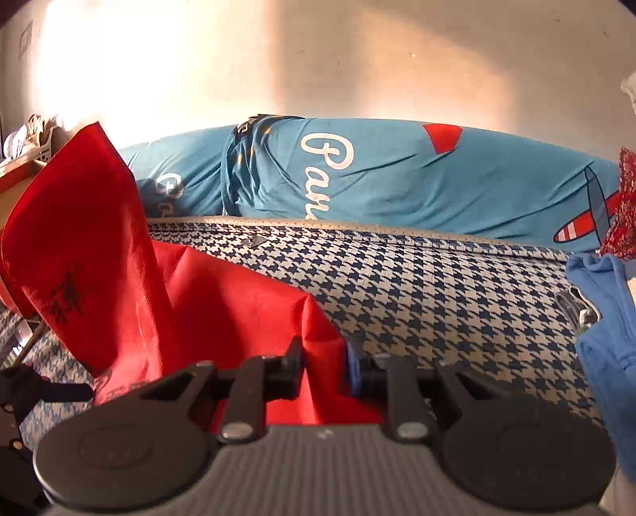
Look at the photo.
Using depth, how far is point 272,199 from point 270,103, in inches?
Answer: 7.8 in
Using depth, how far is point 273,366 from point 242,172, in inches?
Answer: 17.0 in
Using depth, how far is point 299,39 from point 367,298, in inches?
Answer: 18.1 in
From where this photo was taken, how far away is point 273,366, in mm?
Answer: 91 mm
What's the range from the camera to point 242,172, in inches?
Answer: 17.9 in
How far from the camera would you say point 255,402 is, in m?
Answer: 0.065 m
